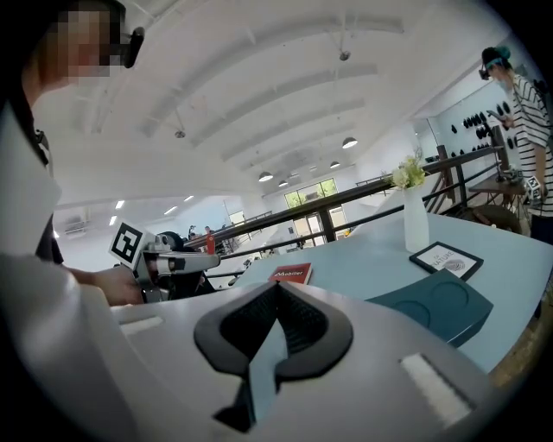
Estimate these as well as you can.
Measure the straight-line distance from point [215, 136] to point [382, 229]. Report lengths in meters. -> I get 4.374 meters.
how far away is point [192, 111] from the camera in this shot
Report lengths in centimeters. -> About 210.7 centimeters.
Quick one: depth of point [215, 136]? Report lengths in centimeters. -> The camera is 327.3 centimeters from point [215, 136].
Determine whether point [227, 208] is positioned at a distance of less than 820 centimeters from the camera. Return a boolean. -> true
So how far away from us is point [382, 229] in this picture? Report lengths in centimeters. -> Depth: 64.1 centimeters.
